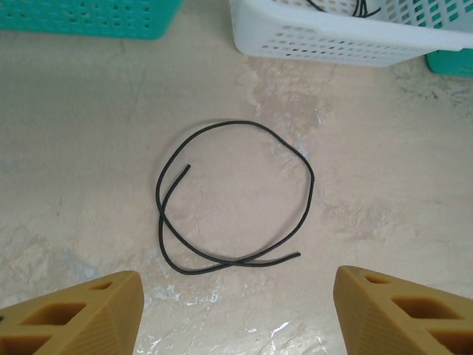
How far left or right, up or down, and forward or back must the fingertips move to reach the white basket at (281, 20)? (Unit: cm)
right 3.0, up 8.1 and forward 14.7
how far left or right do the fingers have to go to be in line with the teal basket at (122, 18)
(Unit: cm)
left 8.7
how far forward must the claw go to be level with the teal basket at (122, 18)
(Unit: cm) Leave out the unit.
17.7
